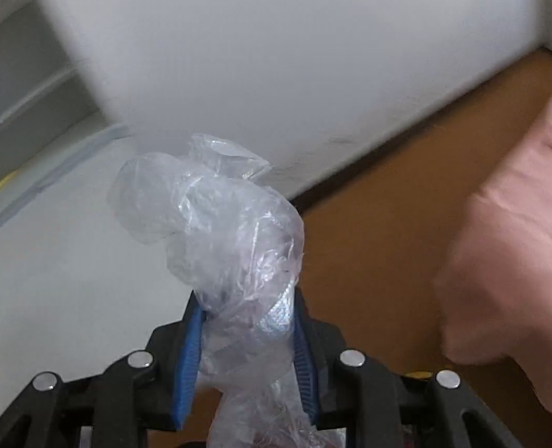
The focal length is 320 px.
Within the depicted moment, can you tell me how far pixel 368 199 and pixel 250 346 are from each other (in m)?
1.041

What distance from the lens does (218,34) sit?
2.048ft

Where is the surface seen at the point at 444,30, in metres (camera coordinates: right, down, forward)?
(0.695, -0.759, 0.973)

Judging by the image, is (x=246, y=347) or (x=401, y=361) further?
(x=401, y=361)

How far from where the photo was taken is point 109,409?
51mm

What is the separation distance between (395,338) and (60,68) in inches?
38.54

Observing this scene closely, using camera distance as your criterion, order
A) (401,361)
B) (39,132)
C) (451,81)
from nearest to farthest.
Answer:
(39,132) < (401,361) < (451,81)

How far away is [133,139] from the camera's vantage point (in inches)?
15.77

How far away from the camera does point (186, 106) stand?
0.691 metres

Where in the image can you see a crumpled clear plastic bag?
(228,239)

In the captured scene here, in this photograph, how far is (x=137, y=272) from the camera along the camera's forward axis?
0.237 metres

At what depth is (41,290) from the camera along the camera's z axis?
25.1 cm

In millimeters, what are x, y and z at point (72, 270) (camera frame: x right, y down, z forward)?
(-194, 46, 259)

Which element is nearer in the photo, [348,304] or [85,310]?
[85,310]

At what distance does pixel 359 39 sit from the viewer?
824 mm

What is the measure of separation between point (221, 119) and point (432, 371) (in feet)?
2.702

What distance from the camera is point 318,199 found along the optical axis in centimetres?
110.2

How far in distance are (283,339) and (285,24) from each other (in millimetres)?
798

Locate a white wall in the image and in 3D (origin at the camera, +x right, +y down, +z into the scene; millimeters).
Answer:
(269, 11), at (-4, -512, 649)
